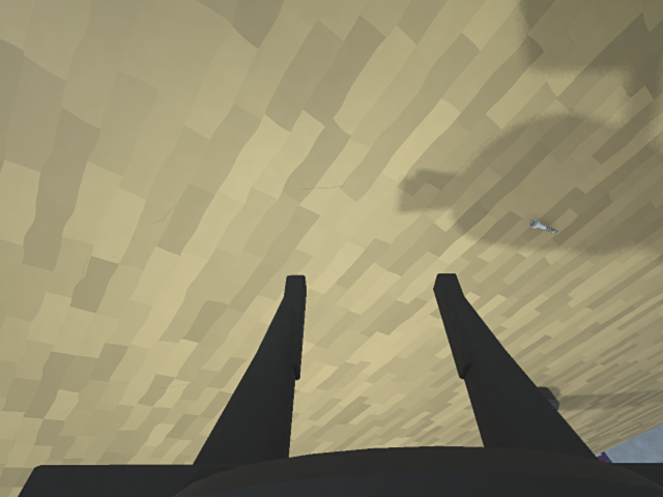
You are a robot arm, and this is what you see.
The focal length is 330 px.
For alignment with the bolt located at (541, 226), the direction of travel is right.
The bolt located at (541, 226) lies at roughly 23.0 cm from the camera.
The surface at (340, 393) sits 26.8 cm from the gripper's fingertips.
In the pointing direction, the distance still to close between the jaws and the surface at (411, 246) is 9.9 cm.
